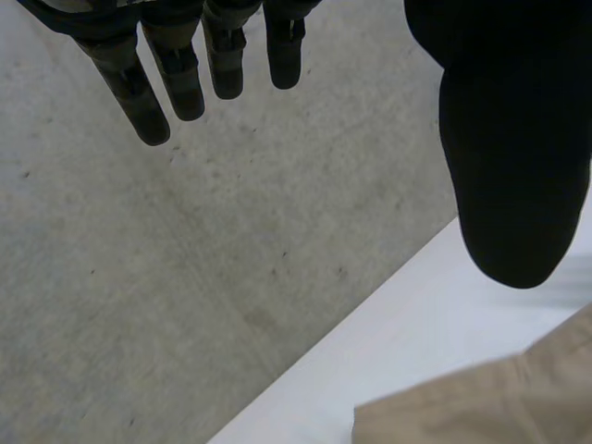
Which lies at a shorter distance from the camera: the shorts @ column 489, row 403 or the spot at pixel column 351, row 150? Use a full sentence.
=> Comparing the shorts @ column 489, row 403 and the spot at pixel column 351, row 150, the smaller distance from the camera belongs to the shorts @ column 489, row 403.
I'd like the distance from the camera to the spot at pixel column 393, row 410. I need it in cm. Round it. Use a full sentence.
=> In camera coordinates, the spot at pixel column 393, row 410 has a depth of 35 cm.
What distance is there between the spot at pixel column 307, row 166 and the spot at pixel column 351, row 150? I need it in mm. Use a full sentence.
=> Between the spot at pixel column 307, row 166 and the spot at pixel column 351, row 150, the distance is 111 mm.
